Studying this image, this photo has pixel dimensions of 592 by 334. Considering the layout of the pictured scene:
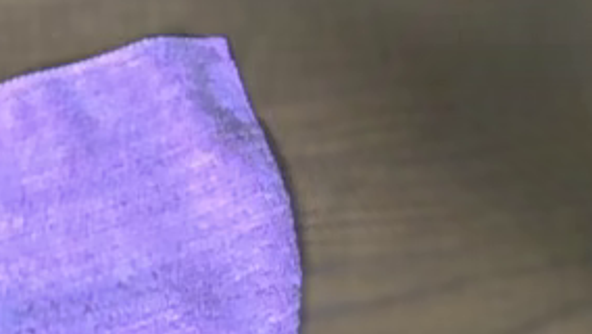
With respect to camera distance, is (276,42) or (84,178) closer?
(84,178)

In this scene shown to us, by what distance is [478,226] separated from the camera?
10.72 inches

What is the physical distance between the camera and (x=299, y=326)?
0.26 metres

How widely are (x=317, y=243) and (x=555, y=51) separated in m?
0.13

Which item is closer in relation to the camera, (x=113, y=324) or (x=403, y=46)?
(x=113, y=324)

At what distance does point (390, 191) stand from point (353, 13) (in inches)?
3.03

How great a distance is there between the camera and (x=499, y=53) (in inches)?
11.43

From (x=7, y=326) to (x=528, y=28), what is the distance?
243mm

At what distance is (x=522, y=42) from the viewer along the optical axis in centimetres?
29.2

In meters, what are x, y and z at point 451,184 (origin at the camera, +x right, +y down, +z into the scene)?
(0.064, 0.007, 0.275)

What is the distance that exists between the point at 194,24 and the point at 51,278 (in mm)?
116

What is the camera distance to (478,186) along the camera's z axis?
0.906 ft

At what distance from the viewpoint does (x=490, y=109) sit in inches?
11.18

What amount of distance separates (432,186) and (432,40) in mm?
63

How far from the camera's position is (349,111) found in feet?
0.91

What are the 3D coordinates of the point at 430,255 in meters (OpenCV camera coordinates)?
(0.054, 0.036, 0.268)

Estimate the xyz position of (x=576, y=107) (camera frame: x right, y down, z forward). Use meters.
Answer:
(0.120, -0.025, 0.288)

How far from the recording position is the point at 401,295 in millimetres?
264

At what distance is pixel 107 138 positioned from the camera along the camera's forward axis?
267 millimetres

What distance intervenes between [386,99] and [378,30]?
0.099ft
